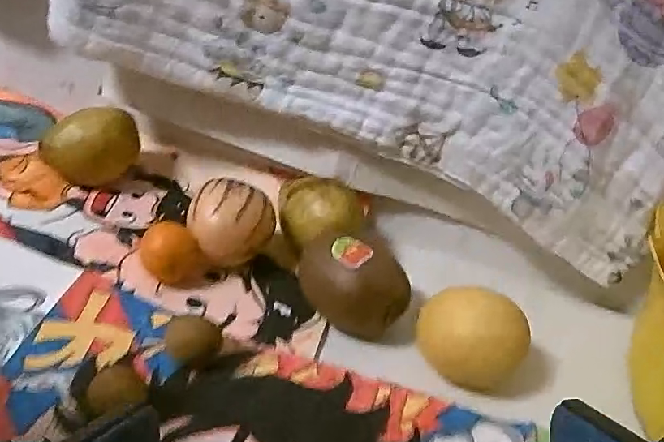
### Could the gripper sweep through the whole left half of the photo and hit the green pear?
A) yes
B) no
A) yes

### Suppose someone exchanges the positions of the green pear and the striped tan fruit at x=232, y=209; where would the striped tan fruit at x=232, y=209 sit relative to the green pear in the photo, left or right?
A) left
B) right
A) left

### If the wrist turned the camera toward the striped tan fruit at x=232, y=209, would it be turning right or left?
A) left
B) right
A) left

